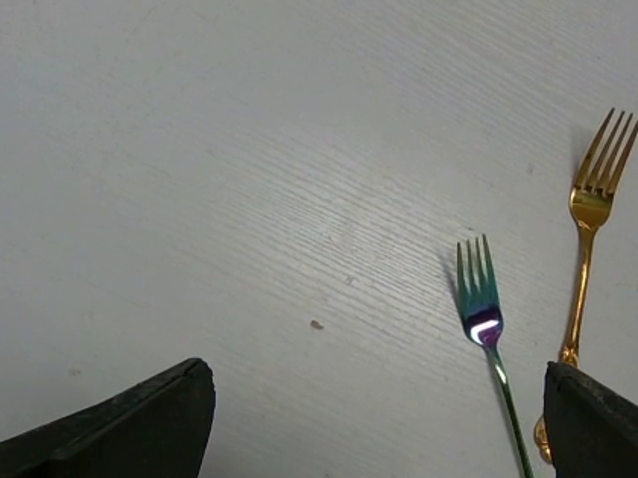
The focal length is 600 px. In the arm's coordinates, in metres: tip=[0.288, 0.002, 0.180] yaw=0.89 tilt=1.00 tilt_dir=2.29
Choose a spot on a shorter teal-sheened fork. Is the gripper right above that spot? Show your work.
Shorter teal-sheened fork: pixel (480, 313)
Going straight down, the gripper lands at: (308, 367)
Gap right in the picture ~ 0.093 m
Gap up in the picture ~ 0.030 m
Picture right, in the arm's axes = (cos(yaw), sin(yaw)) = (cos(0.89), sin(0.89)) = (0.629, 0.777)
Picture up, in the arm's axes = (-sin(yaw), cos(yaw)) = (-0.777, 0.629)
Move = gap right * picture right + gap up * picture up = 0.093 * (0.629, 0.777) + 0.030 * (-0.777, 0.629) = (0.035, 0.091) m
Target = tip + move = (0.288, 0.002) + (0.035, 0.091) = (0.323, 0.093) m
Length of the move = sqrt(0.035**2 + 0.091**2) = 0.097 m
Lined up (within 0.02 m)? 0.097 >= 0.02, so no
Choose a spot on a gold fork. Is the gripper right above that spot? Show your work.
Gold fork: pixel (599, 173)
Going straight down, the gripper lands at: (308, 367)
Gap right in the picture ~ 0.167 m
Gap up in the picture ~ 0.115 m
Picture right, in the arm's axes = (cos(yaw), sin(yaw)) = (cos(0.89), sin(0.89)) = (0.629, 0.777)
Picture up, in the arm's axes = (-sin(yaw), cos(yaw)) = (-0.777, 0.629)
Move = gap right * picture right + gap up * picture up = 0.167 * (0.629, 0.777) + 0.115 * (-0.777, 0.629) = (0.016, 0.202) m
Target = tip + move = (0.288, 0.002) + (0.016, 0.202) = (0.304, 0.204) m
Length of the move = sqrt(0.016**2 + 0.202**2) = 0.203 m
Lined up (within 0.02 m)? 0.203 >= 0.02, so no
